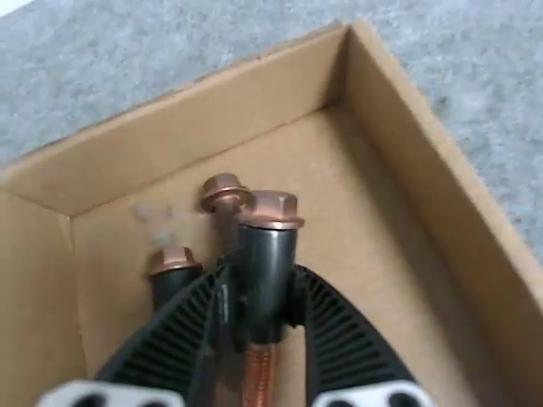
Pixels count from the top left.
Not the pixel distance, the real one: how far is pixel (x=71, y=235) from the cardboard box near (x=196, y=105)? Roughly is fine. Tell me briefly. -> Straight-line distance, pixel (x=71, y=235) to the cardboard box near (x=196, y=105): 0.09 metres.
How far does the cardboard box near (x=196, y=105) lie from the point of view of this shot? Roughly is fine. Answer in a sentence. -> Looking through the camera, the cardboard box near (x=196, y=105) is about 0.15 metres away.
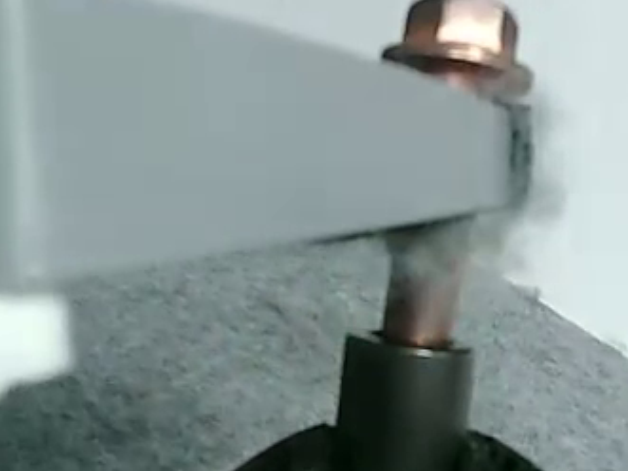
Not the pixel distance, the real one: how far is pixel (x=133, y=339) from the black sleeve near (x=393, y=418)? Roughly is fine. Tell me briefly. -> Straight-line distance, pixel (x=133, y=339) to the black sleeve near (x=393, y=418): 0.26 metres.
How far does pixel (x=27, y=101) lie from the point of view of this shot? Roughly is fine. Answer in a sentence. -> Looking through the camera, pixel (x=27, y=101) is about 0.07 metres away.
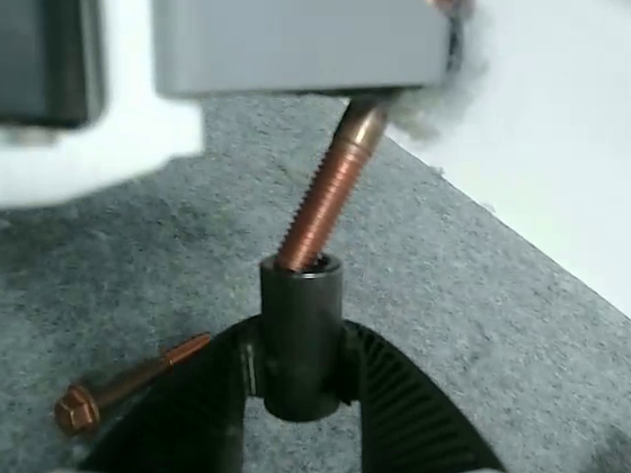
Not the pixel distance, the real one: how far is pixel (x=328, y=363) from pixel (x=205, y=23)? Roughly is fine. Tell me briefly. -> Straight-line distance, pixel (x=328, y=363) to pixel (x=205, y=23): 0.08 metres.
How far does the black sleeve near (x=301, y=328) lie from the point of view of this shot? Roughly is fine. Answer in a sentence. -> Looking through the camera, the black sleeve near (x=301, y=328) is about 0.12 metres away.
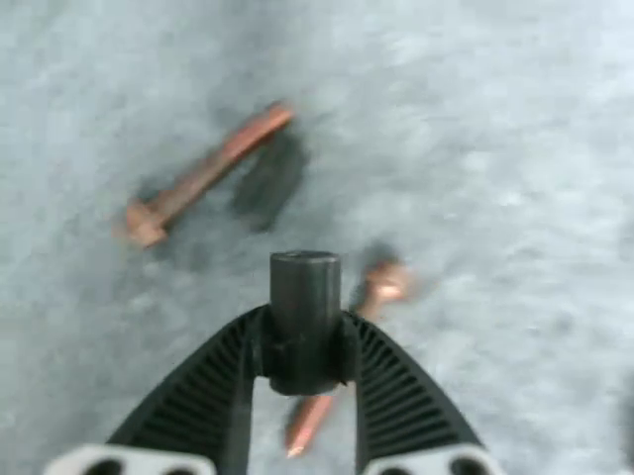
Not the pixel distance, the real one: how far is the black sleeve near (x=305, y=297) from pixel (x=560, y=78)? Roughly is fine. Tell me briefly. -> Straight-line distance, the black sleeve near (x=305, y=297) to pixel (x=560, y=78): 0.17 metres.
How far does the black sleeve near (x=305, y=297) lie from the point of view of this shot? Roughly is fine. Answer in a sentence. -> Looking through the camera, the black sleeve near (x=305, y=297) is about 0.12 metres away.
